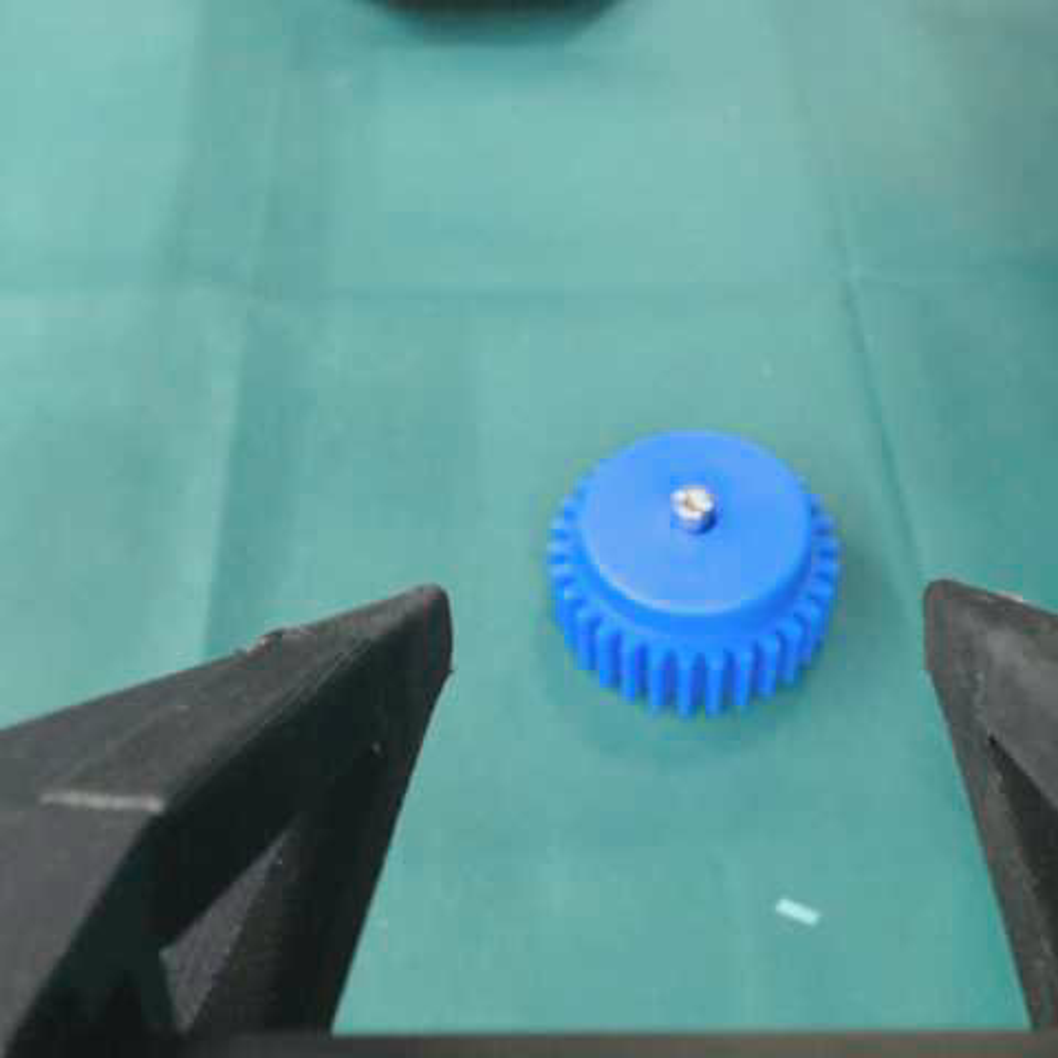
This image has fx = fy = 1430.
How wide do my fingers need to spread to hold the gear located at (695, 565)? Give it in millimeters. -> 88
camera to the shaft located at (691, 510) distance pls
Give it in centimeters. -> 42.9
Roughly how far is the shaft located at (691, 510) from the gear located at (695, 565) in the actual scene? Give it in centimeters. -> 1.8
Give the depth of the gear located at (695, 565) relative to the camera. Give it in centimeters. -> 42.1
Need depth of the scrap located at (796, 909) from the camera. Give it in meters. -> 0.400
